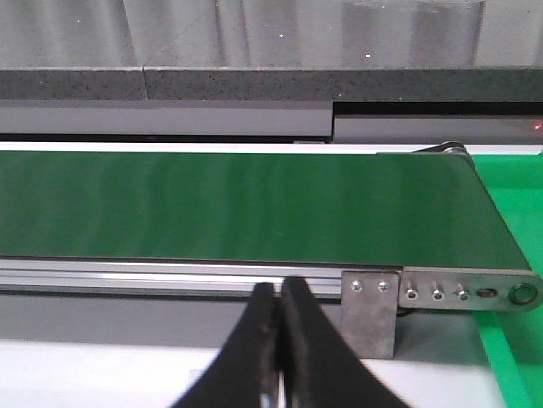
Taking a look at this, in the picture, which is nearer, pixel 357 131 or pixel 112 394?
pixel 112 394

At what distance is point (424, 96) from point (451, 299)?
12.63 inches

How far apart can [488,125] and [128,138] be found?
1.432 feet

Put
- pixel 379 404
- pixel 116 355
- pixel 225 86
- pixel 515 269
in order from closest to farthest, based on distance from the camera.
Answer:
pixel 379 404, pixel 515 269, pixel 116 355, pixel 225 86

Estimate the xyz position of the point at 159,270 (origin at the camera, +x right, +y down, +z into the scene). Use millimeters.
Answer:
(-69, 41, 308)

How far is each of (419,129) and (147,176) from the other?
0.336 meters

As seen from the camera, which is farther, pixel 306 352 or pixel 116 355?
pixel 116 355

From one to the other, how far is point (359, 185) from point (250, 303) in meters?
0.278

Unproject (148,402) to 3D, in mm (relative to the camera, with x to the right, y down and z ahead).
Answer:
(-73, 117, 302)

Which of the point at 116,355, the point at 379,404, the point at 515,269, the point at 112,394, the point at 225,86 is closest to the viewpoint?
the point at 379,404

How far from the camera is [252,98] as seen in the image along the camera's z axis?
56.7cm

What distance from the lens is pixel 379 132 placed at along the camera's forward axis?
58.6 centimetres

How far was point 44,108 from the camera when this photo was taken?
2.024 feet

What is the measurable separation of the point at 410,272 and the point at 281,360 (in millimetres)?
207

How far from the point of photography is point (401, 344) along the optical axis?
1.073 feet

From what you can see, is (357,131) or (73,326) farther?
(357,131)

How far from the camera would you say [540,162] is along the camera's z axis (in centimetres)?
46.6

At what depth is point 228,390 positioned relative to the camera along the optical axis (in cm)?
7.3

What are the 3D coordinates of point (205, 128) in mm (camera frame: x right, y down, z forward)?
(-81, -93, 606)

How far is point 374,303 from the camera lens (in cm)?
29.4

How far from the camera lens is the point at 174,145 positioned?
60.9cm

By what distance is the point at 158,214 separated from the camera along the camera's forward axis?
349mm

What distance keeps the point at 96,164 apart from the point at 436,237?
27.9 cm
